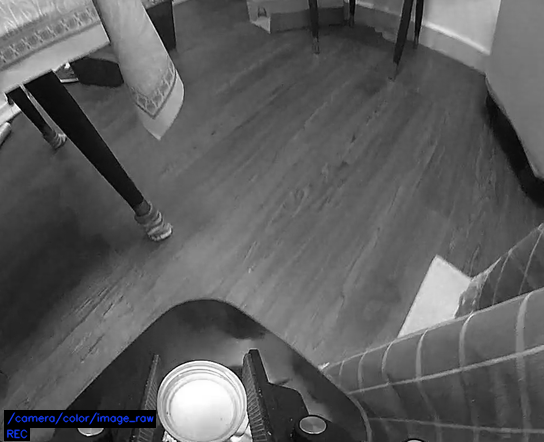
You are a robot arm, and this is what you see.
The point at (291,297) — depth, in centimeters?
60.1 cm
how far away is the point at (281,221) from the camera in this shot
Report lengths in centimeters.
70.1 cm
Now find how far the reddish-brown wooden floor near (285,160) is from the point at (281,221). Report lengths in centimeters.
18.1 cm
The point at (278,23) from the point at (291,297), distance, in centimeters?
116.8 cm
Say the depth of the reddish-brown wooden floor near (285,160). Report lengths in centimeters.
81.2 cm
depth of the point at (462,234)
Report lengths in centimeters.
69.0 cm
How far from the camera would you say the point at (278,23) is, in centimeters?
128.0 cm
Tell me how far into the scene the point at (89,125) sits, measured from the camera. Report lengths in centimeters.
46.1 cm
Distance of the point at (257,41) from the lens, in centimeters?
125.1 cm
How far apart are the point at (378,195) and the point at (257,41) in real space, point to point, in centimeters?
86.2 cm
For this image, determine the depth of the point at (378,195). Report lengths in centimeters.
74.9 cm
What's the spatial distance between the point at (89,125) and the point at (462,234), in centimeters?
74.6 cm
